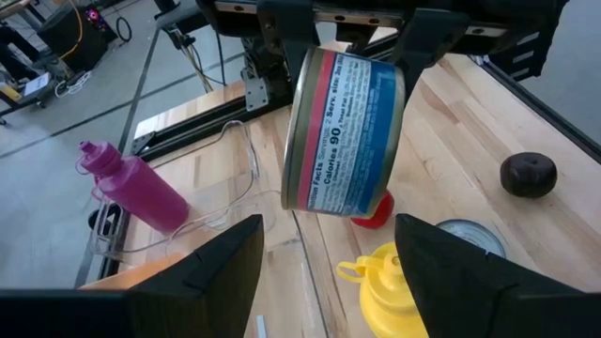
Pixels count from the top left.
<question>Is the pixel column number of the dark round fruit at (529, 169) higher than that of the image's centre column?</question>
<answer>Yes.</answer>
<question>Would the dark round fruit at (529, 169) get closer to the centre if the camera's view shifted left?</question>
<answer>No.</answer>
